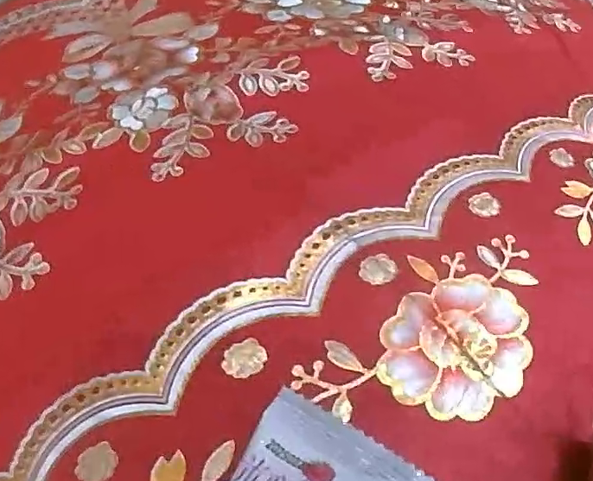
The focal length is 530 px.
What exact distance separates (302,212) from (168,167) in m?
0.05

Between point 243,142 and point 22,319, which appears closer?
point 22,319

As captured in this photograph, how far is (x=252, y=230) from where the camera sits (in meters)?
0.17

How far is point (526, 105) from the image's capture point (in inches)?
8.76

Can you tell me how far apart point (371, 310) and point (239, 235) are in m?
0.05

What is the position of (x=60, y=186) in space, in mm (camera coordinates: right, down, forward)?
(-89, -25, 189)

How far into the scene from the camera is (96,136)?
0.21 metres

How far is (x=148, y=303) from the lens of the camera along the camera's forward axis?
6.16 inches

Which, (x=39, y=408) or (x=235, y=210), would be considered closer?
(x=39, y=408)

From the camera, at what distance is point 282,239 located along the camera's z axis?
0.560ft

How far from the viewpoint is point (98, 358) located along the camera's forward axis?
0.14 m

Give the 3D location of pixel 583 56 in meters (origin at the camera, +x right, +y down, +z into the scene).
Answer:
(0.155, -0.116, 0.259)

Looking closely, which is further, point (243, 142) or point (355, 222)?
point (243, 142)

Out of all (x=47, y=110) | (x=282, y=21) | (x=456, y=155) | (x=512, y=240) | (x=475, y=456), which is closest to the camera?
(x=475, y=456)

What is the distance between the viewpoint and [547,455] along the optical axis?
0.419ft

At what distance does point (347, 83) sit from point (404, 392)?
140mm

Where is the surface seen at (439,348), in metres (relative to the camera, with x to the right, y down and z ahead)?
(0.042, 0.030, 0.148)

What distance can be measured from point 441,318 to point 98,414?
0.340 ft

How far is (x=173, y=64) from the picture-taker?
0.23 m

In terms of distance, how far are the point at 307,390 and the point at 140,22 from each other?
224 mm

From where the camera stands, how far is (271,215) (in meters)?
0.18

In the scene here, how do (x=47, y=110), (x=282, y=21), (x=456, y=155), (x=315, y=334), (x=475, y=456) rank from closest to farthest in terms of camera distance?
(x=475, y=456), (x=315, y=334), (x=456, y=155), (x=47, y=110), (x=282, y=21)

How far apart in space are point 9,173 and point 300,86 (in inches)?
4.89
